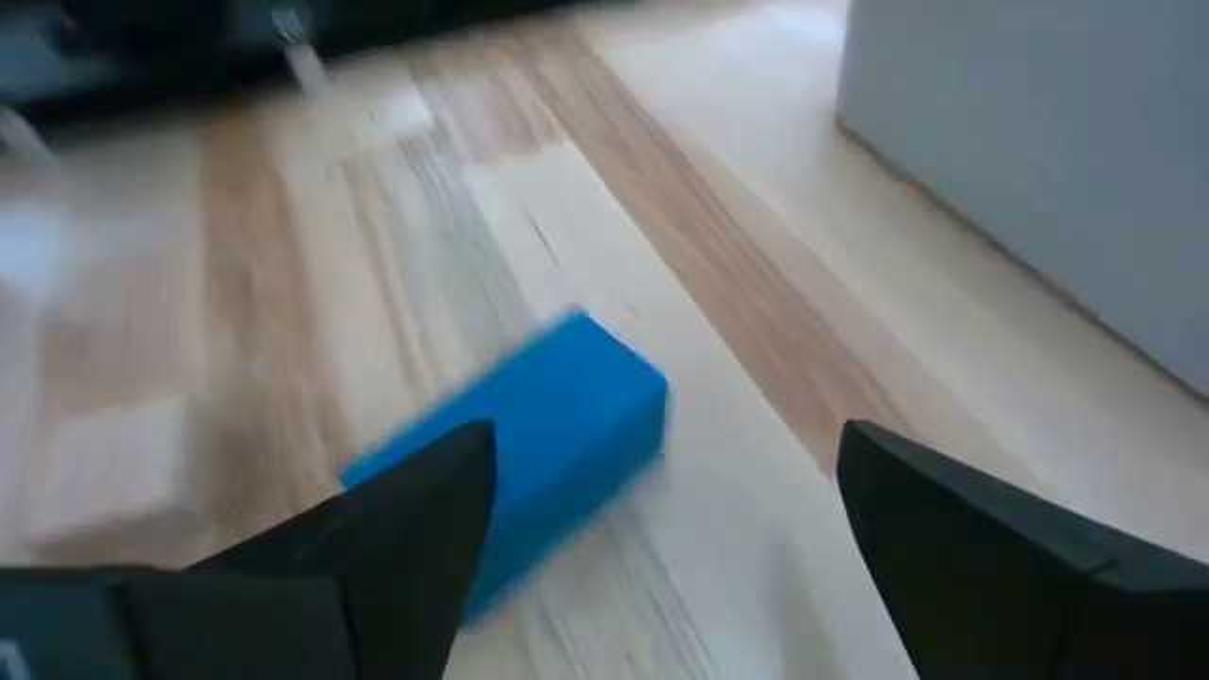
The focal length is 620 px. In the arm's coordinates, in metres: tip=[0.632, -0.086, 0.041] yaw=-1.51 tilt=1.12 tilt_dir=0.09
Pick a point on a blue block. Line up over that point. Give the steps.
Blue block: pixel (548, 444)
Spot straight below the gripper: (671, 535)
Error right in the image ~ -0.022 m
Error up in the image ~ 0.001 m
Image right, in the arm's axes = (cos(yaw), sin(yaw)) = (cos(-1.51), sin(-1.51)) = (0.061, -0.998)
Image up, in the arm's axes = (-sin(yaw), cos(yaw)) = (0.998, 0.061)
Move = error right * image right + error up * image up = -0.022 * (0.061, -0.998) + 0.001 * (0.998, 0.061) = (0.000, 0.022) m
Target = tip + move = (0.632, -0.086) + (0.000, 0.022) = (0.632, -0.064) m
Length of the move = sqrt(0.000**2 + 0.022**2) = 0.022 m
Lined up to begin with (within 0.02 m)? 0.022 >= 0.02, so no
